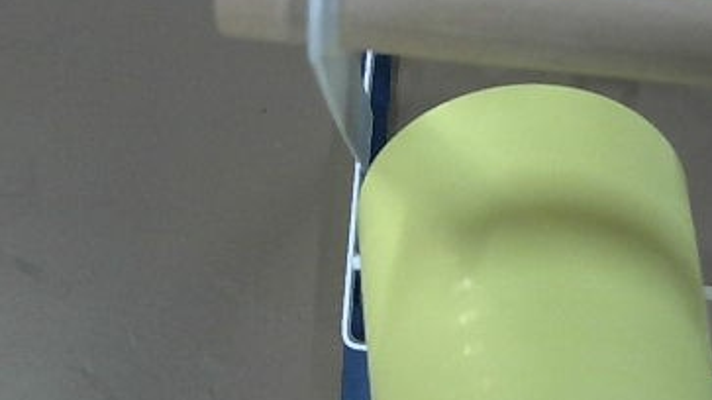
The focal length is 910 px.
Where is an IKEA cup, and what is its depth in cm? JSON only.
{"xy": [542, 350], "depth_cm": 15.0}
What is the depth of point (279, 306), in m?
0.296
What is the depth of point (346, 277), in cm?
29.5
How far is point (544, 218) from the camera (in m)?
0.164
